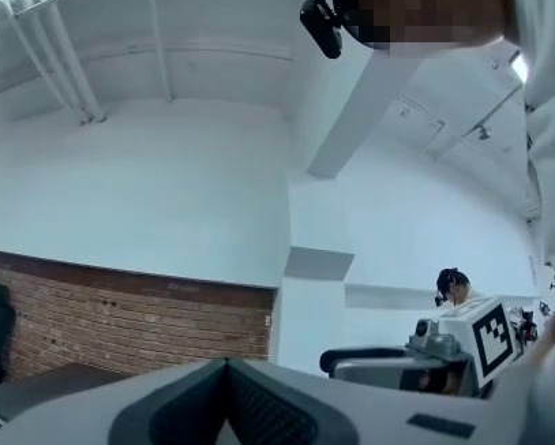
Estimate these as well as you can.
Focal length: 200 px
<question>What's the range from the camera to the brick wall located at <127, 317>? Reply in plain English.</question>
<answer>98.0 centimetres, roughly.</answer>
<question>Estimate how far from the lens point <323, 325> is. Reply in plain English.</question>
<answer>Around 113.8 centimetres.</answer>
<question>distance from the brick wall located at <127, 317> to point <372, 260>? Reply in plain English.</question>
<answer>roughly 172.7 centimetres</answer>
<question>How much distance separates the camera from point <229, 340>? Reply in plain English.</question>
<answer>About 112.3 centimetres.</answer>
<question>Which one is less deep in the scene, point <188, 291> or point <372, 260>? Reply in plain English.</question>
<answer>That would be point <188, 291>.</answer>
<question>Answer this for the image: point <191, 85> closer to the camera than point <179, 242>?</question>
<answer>No</answer>
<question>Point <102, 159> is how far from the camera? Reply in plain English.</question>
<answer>Its depth is about 125.5 centimetres.</answer>
